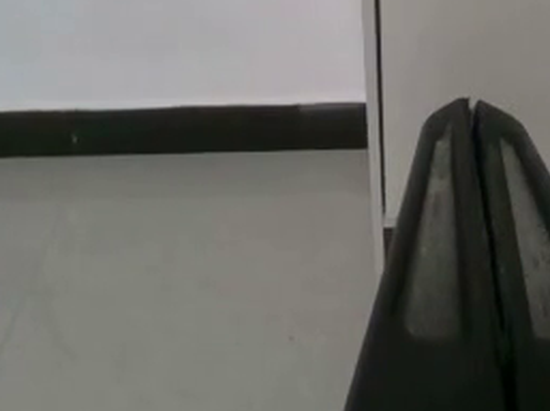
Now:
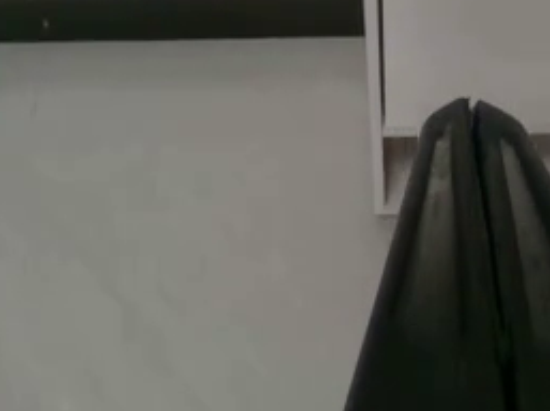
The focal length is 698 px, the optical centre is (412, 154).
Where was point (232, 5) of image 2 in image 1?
[247, 119]
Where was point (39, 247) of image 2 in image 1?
[57, 340]
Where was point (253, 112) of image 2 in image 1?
[263, 215]
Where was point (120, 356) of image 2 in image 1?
out of view
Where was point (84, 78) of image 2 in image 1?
[108, 186]
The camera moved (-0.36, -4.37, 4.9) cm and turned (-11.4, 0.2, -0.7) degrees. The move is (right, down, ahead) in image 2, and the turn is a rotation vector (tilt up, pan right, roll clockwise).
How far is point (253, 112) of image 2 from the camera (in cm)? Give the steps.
Same point in image 1: (263, 215)
Lens distortion: small
With the camera's turn undone = (263, 215) rotated by (11.4, -0.2, 0.7) degrees = (260, 74)
Disparity in y = 74 - 112 = -38 px
Pixels from centre = 74 - 154 = -80 px
Depth = (focal length · move down - pixels from centre · move ahead) / disparity = (698 · (-4.37) - (-80) · 4.9) / (-38) = (-3050.26 - (-392)) / (-38) = -2658.26 / (-38) = 70.0 cm
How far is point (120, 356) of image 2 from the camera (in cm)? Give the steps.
Same point in image 1: out of view, so can't triangulate
Depth ≈ 55.9 cm
